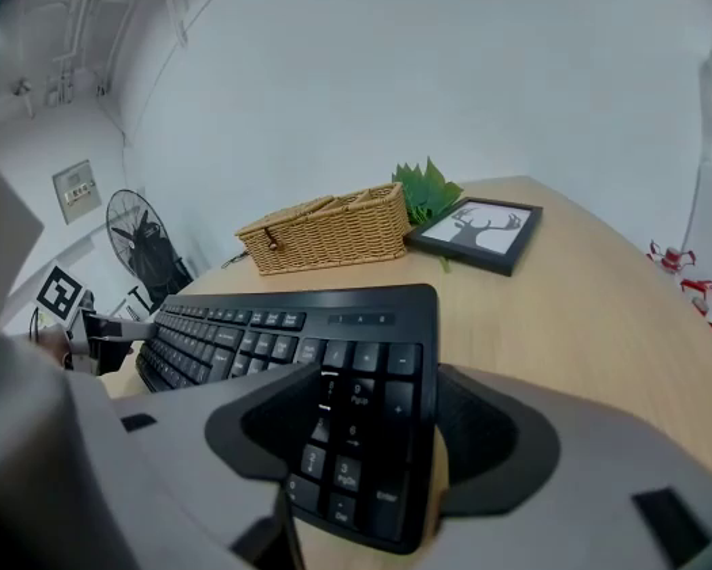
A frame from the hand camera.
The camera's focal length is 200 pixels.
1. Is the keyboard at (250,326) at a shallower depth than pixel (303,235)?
Yes
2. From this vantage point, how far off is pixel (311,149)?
28.0 in
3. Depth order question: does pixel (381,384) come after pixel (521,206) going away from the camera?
No
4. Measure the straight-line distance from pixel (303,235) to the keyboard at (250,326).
7.5 in
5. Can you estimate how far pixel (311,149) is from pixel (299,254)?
24.4 in
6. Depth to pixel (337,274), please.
11.9 in
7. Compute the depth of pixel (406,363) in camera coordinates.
4.1 in
